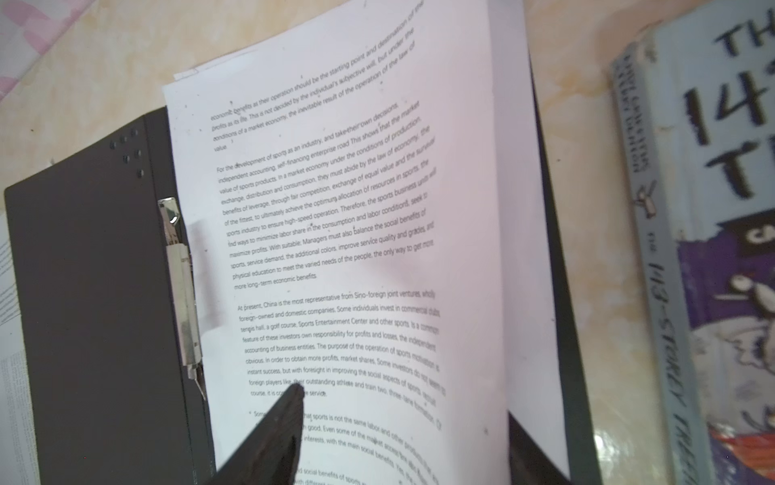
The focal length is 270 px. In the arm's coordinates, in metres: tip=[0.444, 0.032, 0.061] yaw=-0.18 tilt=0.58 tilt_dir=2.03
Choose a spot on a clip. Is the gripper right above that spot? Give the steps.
Clip: pixel (182, 294)
Where the gripper would land: (414, 349)
Offset right in the image ≈ -0.137 m
Offset up in the image ≈ 0.022 m
Image right, in the arm's axes = (cos(yaw), sin(yaw)) = (cos(-0.18), sin(-0.18)) = (0.984, -0.179)
Image up, in the arm's axes = (-sin(yaw), cos(yaw)) = (0.179, 0.984)
Move = offset right × image right + offset up × image up = -0.137 × (0.984, -0.179) + 0.022 × (0.179, 0.984) = (-0.131, 0.046) m
Goal = tip + move = (0.444, 0.032) + (-0.131, 0.046) = (0.313, 0.078) m
Distance to move = √((-0.131)² + 0.046²) = 0.139 m
Lined up (within 0.02 m)? 0.139 ≥ 0.02, so no
